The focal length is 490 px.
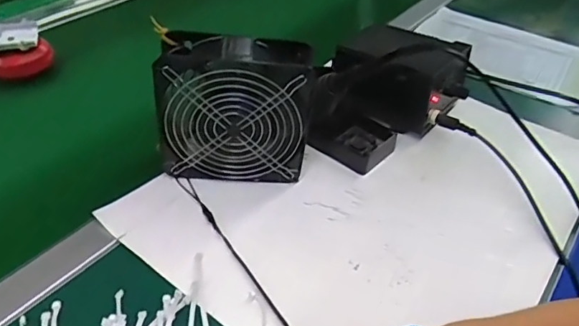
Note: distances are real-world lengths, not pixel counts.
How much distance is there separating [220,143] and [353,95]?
0.575 feet

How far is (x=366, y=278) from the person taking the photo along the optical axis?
45.6cm

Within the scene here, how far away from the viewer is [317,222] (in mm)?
503

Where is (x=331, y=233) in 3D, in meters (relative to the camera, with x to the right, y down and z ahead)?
(0.043, 0.071, 0.496)

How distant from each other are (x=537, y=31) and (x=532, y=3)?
77mm

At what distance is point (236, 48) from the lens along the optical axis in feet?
1.52

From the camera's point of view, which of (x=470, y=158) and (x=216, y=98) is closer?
(x=216, y=98)

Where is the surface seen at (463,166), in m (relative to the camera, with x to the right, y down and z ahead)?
(0.199, 0.004, 0.567)

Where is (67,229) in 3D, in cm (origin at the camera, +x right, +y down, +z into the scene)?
(-33.9, 10.1, 74.3)

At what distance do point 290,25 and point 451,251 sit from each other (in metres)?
0.95

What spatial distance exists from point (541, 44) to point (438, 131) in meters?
0.33

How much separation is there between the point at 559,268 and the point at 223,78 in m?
0.37

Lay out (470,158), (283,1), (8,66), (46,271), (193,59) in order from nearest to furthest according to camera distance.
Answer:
1. (193,59)
2. (46,271)
3. (470,158)
4. (8,66)
5. (283,1)

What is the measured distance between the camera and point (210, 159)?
51.6cm

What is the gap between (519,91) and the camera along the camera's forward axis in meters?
0.65

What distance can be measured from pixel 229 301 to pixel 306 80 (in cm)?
20.8

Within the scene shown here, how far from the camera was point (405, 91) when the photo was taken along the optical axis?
1.881ft

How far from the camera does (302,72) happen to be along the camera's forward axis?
0.45 m

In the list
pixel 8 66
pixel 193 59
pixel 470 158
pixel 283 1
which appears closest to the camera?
pixel 193 59

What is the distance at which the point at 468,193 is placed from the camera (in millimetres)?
550

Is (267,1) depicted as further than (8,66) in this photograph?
Yes

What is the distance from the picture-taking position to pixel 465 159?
0.57 meters

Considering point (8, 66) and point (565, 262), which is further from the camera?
point (8, 66)
